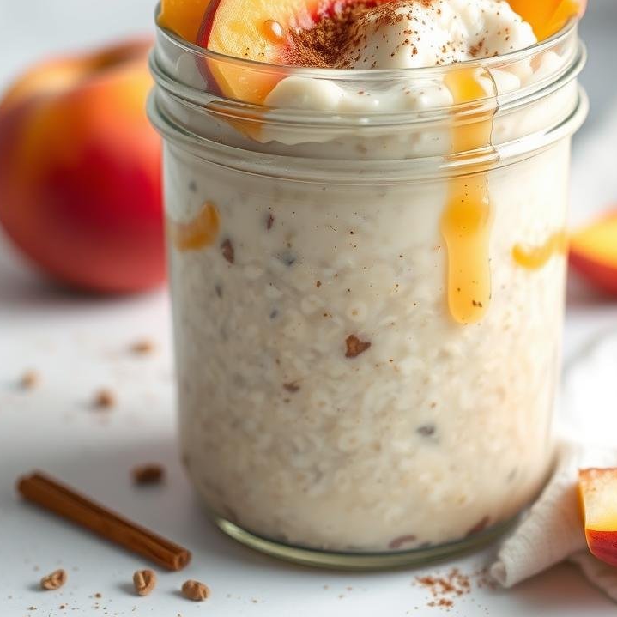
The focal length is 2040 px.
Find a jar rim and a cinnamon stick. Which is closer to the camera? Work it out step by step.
Jar rim: pixel (368, 71), depth ≈ 38.2 cm
Cinnamon stick: pixel (102, 519), depth ≈ 44.0 cm
Depths: 38.2 < 44.0
Closer to the camera: jar rim
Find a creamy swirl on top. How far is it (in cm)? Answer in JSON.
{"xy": [413, 46], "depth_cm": 38.7}
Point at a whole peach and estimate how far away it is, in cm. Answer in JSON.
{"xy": [80, 170], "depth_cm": 54.2}
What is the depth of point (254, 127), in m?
0.391
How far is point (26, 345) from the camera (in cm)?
53.2
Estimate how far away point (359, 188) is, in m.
0.391
